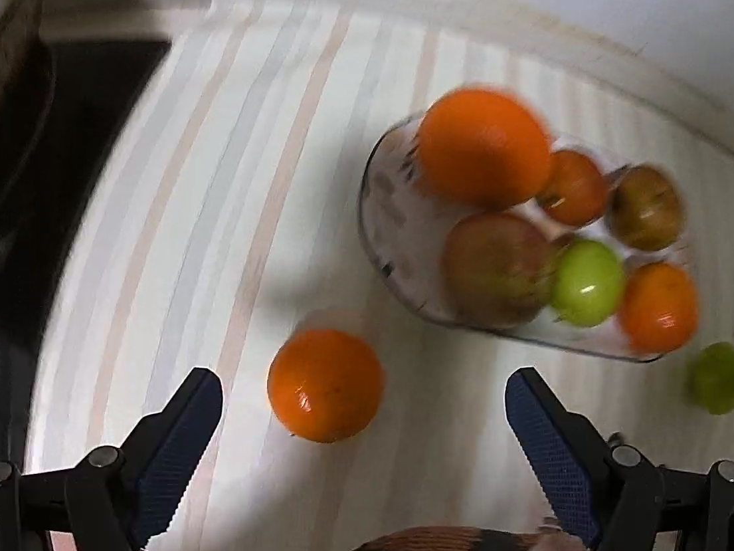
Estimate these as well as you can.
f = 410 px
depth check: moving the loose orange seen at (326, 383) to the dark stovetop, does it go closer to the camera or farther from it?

farther

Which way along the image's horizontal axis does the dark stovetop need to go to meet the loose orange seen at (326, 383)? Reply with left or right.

right

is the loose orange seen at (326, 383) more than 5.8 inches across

no

